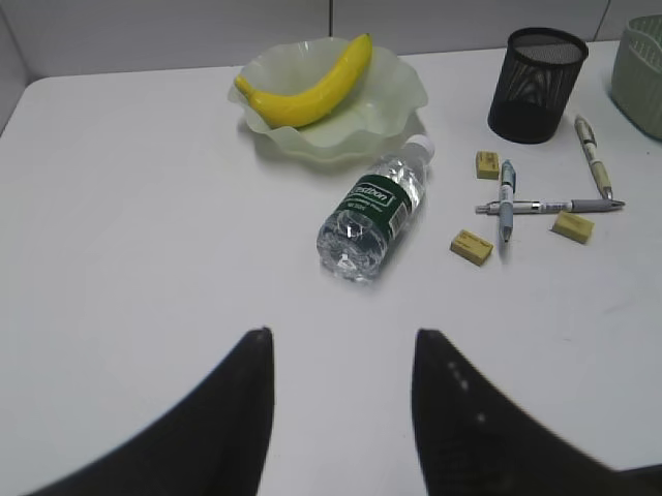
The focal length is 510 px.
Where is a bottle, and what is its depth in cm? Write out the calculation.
Position in the image: (355, 237)
Edge pixels: (353, 188), (407, 221)
Apparent size = √((407 - 353)² + (221 - 188)²) = 63 px
True size ≈ 5.6 cm
Depth = focal length × true size / apparent size = 510 × 5.6 / 63 = 45.3 cm
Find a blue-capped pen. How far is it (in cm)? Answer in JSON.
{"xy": [507, 195], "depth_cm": 49.2}
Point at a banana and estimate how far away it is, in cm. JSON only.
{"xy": [295, 111], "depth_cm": 57.4}
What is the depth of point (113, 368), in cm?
38.7
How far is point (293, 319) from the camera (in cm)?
41.7
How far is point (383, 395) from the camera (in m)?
0.373
